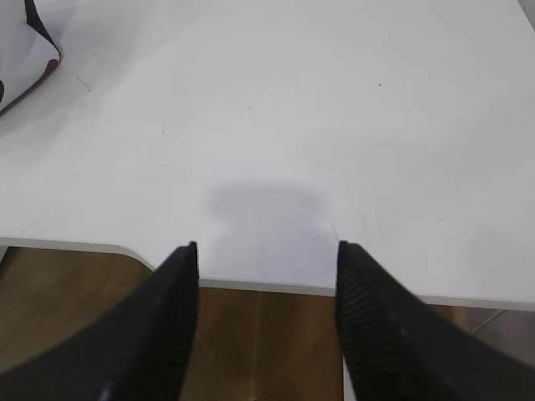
L/R offset from the jaws to the bag near (30,56) ... left by 0.245 m
forward gap from the gripper tips along the tool axis to the bag near (30,56) ... 0.370 m
